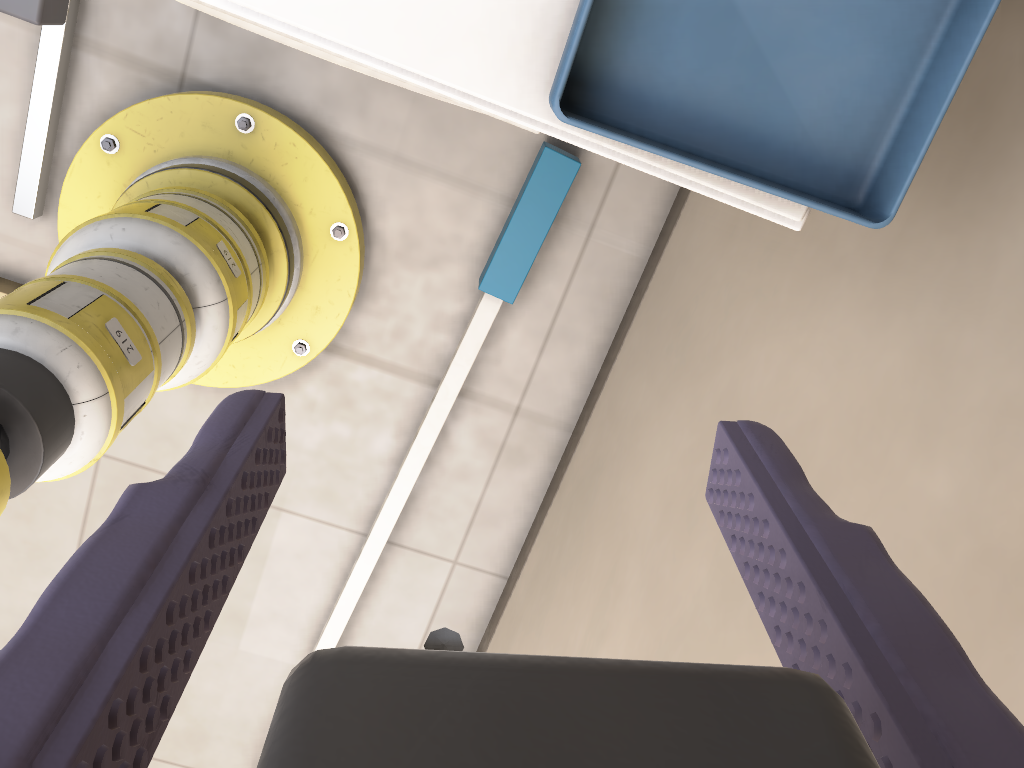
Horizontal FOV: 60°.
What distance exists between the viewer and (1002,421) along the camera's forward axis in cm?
47.1

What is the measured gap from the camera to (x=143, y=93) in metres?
1.20

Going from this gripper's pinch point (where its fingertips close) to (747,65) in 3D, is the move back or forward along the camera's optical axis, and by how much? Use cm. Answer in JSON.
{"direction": "forward", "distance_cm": 22.5}

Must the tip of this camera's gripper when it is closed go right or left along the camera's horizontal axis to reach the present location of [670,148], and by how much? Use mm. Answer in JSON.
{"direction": "right", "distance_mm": 74}

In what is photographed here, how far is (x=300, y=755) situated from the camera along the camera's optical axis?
0.135 feet

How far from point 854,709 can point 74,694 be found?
0.08m

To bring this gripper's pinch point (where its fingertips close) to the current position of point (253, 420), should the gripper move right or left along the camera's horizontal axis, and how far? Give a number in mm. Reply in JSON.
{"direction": "left", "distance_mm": 42}

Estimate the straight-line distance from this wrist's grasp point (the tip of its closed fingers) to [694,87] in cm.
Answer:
28.3

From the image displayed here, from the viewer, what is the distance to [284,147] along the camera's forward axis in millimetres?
1186

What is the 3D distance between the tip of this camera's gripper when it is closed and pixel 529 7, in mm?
281

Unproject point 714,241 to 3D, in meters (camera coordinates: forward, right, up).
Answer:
(1.036, 0.238, 0.167)

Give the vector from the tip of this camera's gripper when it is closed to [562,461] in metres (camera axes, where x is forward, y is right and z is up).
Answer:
(1.233, 0.082, -0.111)

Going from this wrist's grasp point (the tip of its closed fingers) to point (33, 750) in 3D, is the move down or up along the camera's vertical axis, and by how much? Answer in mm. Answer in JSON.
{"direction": "down", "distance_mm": 21}

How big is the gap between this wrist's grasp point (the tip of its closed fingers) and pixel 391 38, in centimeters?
28.2

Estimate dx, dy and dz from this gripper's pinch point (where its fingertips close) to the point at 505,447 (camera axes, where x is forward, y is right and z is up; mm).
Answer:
(1243, -8, -90)

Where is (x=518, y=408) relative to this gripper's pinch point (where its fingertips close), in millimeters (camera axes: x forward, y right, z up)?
(1218, 12, -27)

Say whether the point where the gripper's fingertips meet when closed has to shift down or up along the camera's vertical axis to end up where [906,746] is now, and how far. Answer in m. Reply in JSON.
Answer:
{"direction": "down", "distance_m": 0.026}

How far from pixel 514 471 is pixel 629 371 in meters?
0.32

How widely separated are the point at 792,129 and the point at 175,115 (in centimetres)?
98.5

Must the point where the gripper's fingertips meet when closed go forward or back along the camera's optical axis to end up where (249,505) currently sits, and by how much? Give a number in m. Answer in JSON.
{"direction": "back", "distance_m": 0.030}
